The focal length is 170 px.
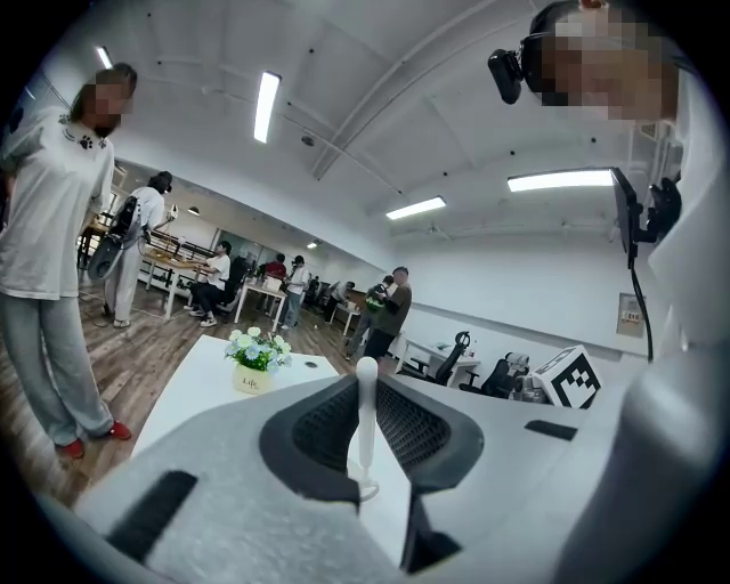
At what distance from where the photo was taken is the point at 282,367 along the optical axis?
1.949 ft

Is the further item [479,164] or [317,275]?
[317,275]

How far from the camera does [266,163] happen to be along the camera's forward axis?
2.65 metres

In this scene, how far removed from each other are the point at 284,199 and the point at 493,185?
3690 mm

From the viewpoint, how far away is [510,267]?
7.824ft

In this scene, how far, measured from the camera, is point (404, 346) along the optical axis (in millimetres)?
3751

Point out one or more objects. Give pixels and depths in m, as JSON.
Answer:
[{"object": "white toothbrush", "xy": [365, 416], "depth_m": 0.095}]

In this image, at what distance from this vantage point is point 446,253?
137.23 inches

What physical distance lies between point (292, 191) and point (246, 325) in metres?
2.75

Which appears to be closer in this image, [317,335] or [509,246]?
[509,246]

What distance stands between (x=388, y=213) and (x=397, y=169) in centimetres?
81.1

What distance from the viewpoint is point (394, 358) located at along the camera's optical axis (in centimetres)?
383.3

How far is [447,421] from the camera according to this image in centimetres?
5.2

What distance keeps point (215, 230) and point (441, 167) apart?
567.0cm

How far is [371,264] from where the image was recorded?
437.2cm

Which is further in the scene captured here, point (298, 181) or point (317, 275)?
point (317, 275)

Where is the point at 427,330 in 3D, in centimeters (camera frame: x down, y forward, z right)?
(81.1, 342.4, 128.1)

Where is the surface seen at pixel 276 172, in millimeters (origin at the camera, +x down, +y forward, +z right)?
(-2379, 2820, -1780)
